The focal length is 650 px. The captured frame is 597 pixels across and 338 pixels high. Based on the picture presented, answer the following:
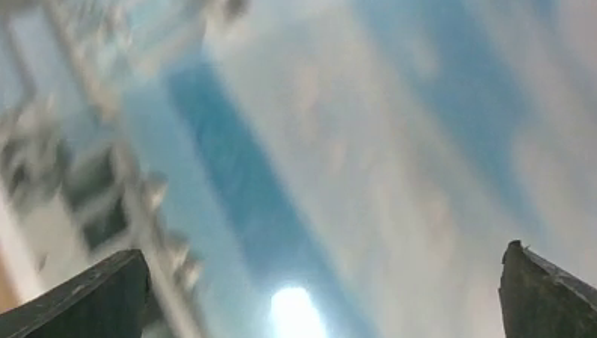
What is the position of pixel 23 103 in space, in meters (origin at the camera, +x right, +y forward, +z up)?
(-0.121, 0.294, 0.029)

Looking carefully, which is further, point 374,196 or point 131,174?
point 131,174

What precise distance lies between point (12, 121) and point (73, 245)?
0.063 meters

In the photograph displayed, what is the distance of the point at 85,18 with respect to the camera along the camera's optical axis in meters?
0.281

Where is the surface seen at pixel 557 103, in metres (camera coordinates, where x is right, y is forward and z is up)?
(0.085, 0.210, 0.021)

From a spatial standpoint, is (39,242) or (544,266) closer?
(544,266)

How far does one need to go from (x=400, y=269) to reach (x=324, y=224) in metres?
0.032

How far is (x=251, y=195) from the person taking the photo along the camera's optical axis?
251 mm

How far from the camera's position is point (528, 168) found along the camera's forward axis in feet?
0.699

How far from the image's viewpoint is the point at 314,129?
0.792 ft

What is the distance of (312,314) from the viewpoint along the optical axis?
0.241 m

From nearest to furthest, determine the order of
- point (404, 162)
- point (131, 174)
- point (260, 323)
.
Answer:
point (404, 162), point (260, 323), point (131, 174)

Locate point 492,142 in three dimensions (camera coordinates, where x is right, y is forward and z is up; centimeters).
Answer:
(6.6, 21.8, 0.9)

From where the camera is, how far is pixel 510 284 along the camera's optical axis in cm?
13.9

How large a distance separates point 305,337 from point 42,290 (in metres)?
0.124

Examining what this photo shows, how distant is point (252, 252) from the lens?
25.0cm

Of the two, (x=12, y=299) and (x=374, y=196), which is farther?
(x=12, y=299)

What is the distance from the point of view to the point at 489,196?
8.56 inches

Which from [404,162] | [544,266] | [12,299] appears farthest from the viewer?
[12,299]

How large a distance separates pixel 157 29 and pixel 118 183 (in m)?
0.065

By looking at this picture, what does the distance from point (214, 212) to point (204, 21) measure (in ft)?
0.245

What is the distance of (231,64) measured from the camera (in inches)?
10.02

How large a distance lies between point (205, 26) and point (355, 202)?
0.301 ft
